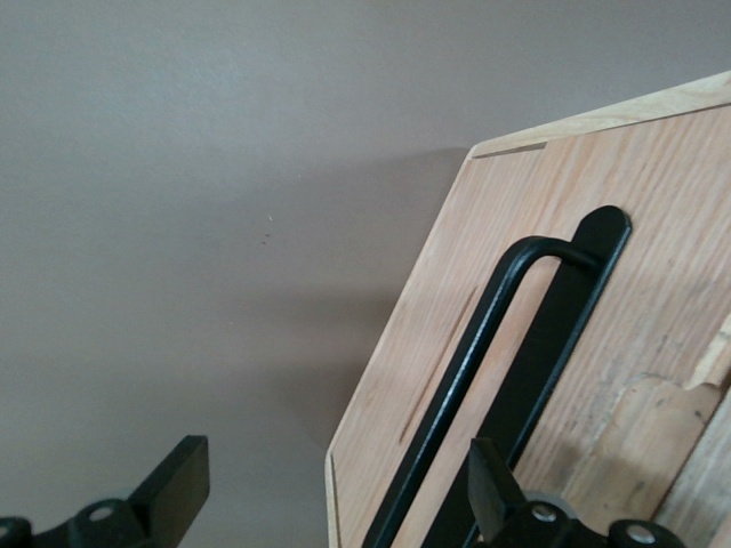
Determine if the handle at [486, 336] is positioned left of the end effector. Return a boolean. false
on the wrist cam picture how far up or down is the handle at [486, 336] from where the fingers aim up: 3.0 centimeters
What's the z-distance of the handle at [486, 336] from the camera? 16.7 centimeters
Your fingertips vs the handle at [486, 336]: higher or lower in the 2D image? lower
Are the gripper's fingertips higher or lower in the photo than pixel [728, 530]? higher
